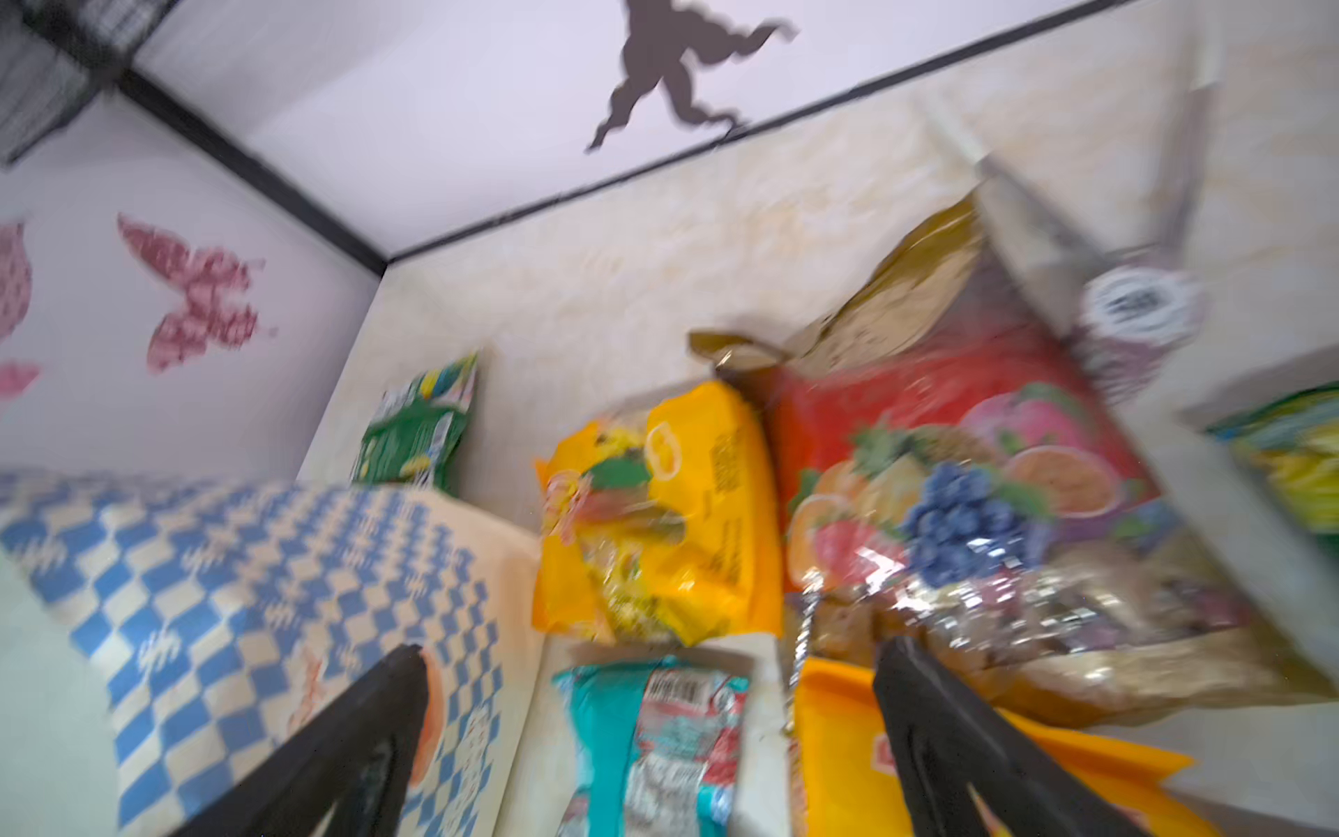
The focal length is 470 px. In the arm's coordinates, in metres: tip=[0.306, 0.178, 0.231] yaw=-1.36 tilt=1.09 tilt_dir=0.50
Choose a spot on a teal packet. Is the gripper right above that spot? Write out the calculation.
Teal packet: at (653, 747)
Going straight down, the gripper lands at: (803, 683)
Error right in the image: about -0.102 m
Error up in the image: about -0.025 m
Image right, in the arm's axes = (cos(yaw), sin(yaw)) = (cos(-1.36), sin(-1.36)) = (0.209, -0.978)
Image up, in the arm's axes = (-sin(yaw), cos(yaw)) = (0.978, 0.209)
Move = error right * image right + error up * image up = -0.102 * (0.209, -0.978) + (-0.025) * (0.978, 0.209) = (-0.046, 0.095) m
New position = tip + move = (0.306, 0.178) + (-0.046, 0.095) = (0.260, 0.273) m
Distance to move = sqrt((-0.046)^2 + 0.095^2) = 0.106 m
Lined up (within 0.02 m)? 0.106 >= 0.02, so no
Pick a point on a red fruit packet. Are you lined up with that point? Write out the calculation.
Red fruit packet: at (963, 464)
Going straight down, the gripper lands at: (803, 683)
Error right in the image: about 0.086 m
Error up in the image: about 0.083 m
Image right, in the arm's axes = (cos(yaw), sin(yaw)) = (cos(-1.36), sin(-1.36)) = (0.209, -0.978)
Image up, in the arm's axes = (-sin(yaw), cos(yaw)) = (0.978, 0.209)
Move = error right * image right + error up * image up = 0.086 * (0.209, -0.978) + 0.083 * (0.978, 0.209) = (0.099, -0.067) m
New position = tip + move = (0.306, 0.178) + (0.099, -0.067) = (0.405, 0.111) m
Distance to move = sqrt(0.099^2 + (-0.067)^2) = 0.120 m
Lined up (within 0.02 m)? 0.120 >= 0.02, so no
